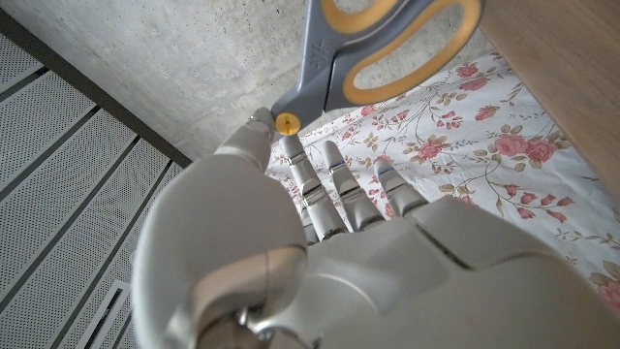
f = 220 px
Which is nearer to us in this shot, the surface at (503, 164) or the surface at (93, 146)?
The surface at (503, 164)
Say how far the surface at (199, 154) is from the surface at (494, 55).
~143.9 cm
Any idea how far the surface at (93, 146) is from the surface at (135, 153)?
~16.4 cm
Please report the distance between the lens and the surface at (494, 55).
~63.0 cm
Distance of the surface at (108, 254) from the lens?
~98.3 cm
